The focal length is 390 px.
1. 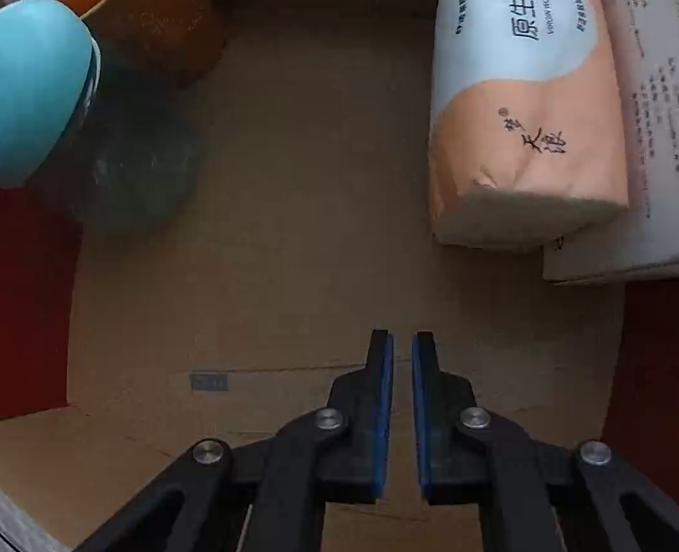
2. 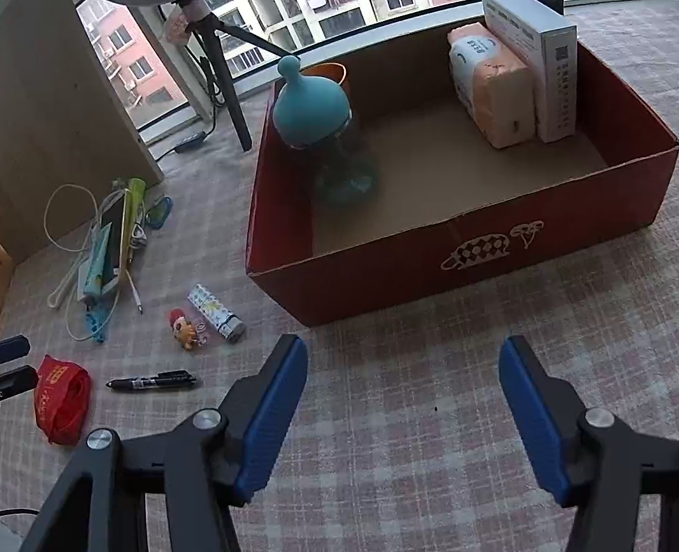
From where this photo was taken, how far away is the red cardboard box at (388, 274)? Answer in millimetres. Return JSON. {"value_mm": 258}
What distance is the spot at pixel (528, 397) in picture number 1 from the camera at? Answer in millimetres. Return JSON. {"value_mm": 150}
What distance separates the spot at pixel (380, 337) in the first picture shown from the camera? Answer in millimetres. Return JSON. {"value_mm": 115}
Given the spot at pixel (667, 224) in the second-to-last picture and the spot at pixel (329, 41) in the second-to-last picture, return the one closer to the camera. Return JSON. {"value": "spot at pixel (667, 224) in the second-to-last picture"}
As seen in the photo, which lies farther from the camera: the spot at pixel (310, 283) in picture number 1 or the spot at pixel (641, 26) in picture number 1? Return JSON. {"value": "spot at pixel (310, 283) in picture number 1"}
